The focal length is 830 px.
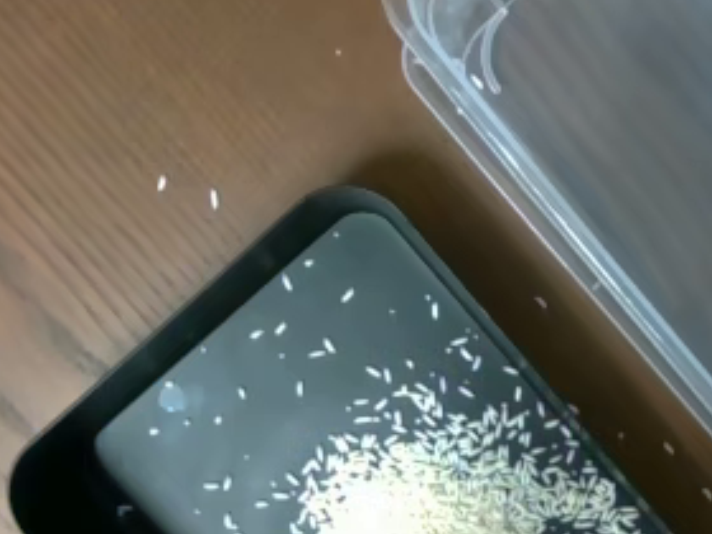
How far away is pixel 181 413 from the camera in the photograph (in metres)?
0.347

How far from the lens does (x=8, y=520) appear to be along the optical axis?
36.7 centimetres

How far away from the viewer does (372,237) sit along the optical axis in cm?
33.1

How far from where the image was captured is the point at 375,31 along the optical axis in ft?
1.072

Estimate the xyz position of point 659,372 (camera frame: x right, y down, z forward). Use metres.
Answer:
(0.121, 0.042, 0.317)

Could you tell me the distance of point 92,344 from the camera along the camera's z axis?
1.162 ft

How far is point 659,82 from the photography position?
0.310m

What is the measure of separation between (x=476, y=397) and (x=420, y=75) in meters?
0.129

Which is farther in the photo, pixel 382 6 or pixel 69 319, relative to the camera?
pixel 69 319

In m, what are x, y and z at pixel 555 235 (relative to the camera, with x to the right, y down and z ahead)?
(0.079, -0.012, 0.320)

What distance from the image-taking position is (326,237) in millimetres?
333

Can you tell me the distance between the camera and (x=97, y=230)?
350 millimetres

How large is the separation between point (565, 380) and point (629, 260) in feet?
0.177

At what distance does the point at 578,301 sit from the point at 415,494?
103 millimetres

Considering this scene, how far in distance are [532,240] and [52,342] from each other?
0.202 meters

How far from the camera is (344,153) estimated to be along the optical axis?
33.2 centimetres

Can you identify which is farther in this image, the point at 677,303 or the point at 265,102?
the point at 265,102

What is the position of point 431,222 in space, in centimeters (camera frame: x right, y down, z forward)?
(3.0, -1.7, 32.8)

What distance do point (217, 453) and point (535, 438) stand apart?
131 millimetres

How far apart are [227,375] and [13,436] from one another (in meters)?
0.098
